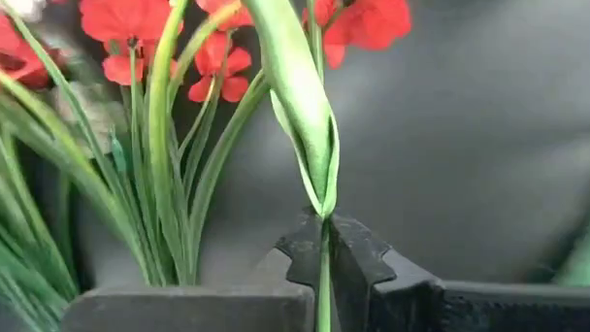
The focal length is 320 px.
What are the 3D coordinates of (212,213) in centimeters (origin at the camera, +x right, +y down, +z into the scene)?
(-4.7, 2.7, 17.7)

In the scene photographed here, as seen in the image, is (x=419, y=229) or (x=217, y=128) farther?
(x=419, y=229)

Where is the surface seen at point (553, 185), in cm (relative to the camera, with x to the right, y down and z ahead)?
(21.5, 1.6, 25.7)

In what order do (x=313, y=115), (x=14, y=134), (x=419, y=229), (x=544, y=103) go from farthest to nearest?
(x=544, y=103), (x=419, y=229), (x=14, y=134), (x=313, y=115)

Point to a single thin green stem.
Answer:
(324, 291)

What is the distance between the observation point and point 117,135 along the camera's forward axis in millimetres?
158

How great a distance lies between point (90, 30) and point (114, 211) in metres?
0.088

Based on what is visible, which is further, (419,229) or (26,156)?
(419,229)

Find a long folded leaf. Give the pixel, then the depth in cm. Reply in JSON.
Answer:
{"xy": [304, 99], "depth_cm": 10.3}

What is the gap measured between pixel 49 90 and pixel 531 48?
333 millimetres

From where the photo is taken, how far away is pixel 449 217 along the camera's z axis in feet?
0.740

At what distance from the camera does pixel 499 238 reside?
0.239 metres

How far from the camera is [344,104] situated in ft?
0.666

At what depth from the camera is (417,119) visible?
219 mm

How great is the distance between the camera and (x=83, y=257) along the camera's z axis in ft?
0.540

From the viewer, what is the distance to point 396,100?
0.215 meters

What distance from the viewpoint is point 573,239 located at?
0.256m

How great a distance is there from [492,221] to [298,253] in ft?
0.739

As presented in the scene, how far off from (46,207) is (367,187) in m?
0.181
